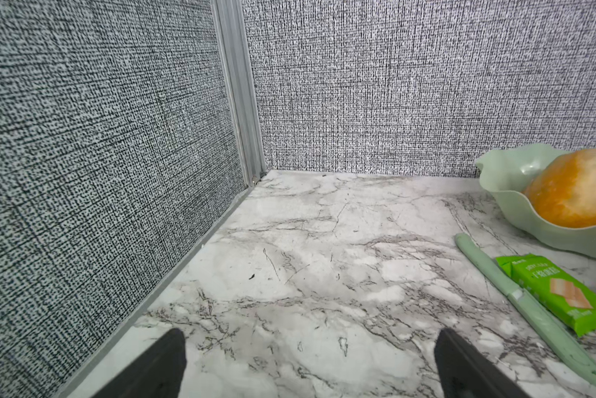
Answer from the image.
**Question:** Which way, and how far, should the hand shift sideways to be centered on the green plate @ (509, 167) (cm)? Positive means left.
**Answer:** -30.2

**Question:** What's the depth of the green plate in this frame (cm)?
**Answer:** 37.4

